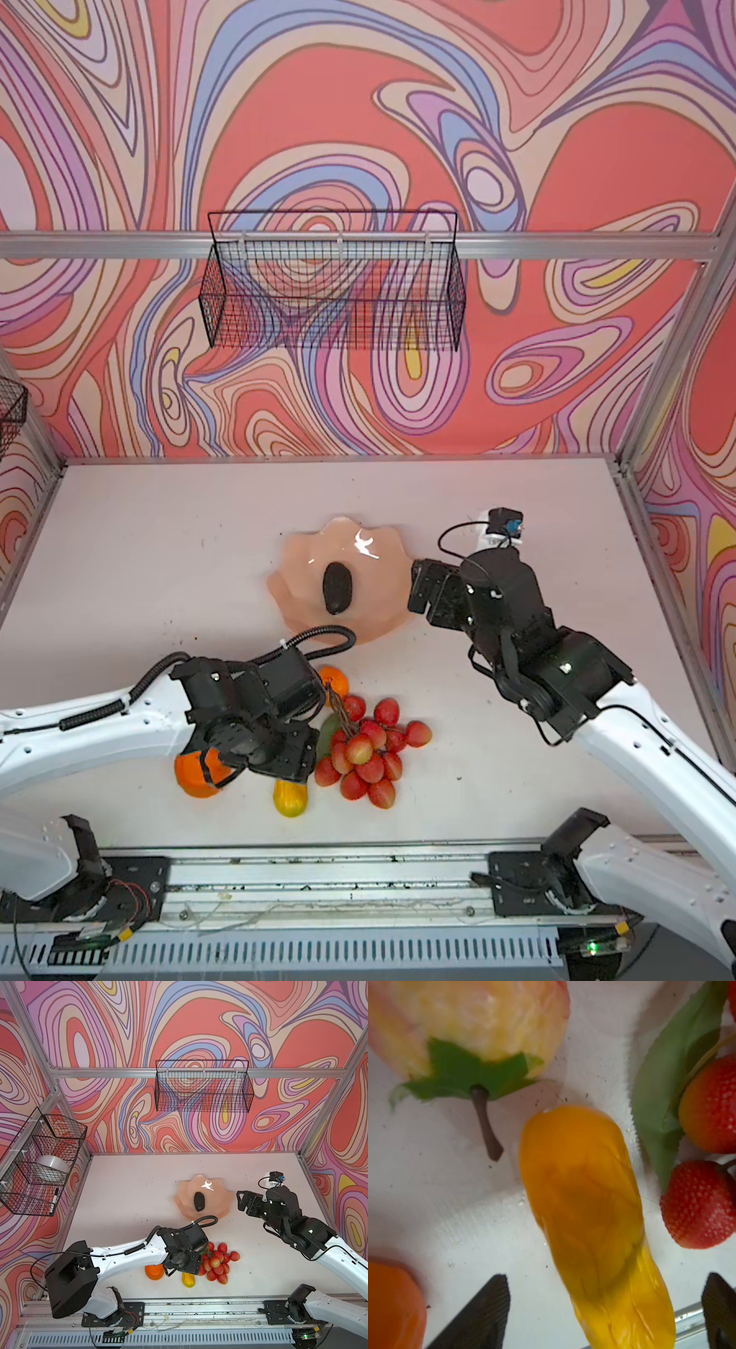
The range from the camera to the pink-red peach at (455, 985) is 60 mm.
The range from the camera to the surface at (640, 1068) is 113 mm.
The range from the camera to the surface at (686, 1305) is 169 mm.
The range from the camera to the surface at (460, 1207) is 141 mm.
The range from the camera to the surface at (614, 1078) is 116 mm.
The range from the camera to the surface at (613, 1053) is 112 mm.
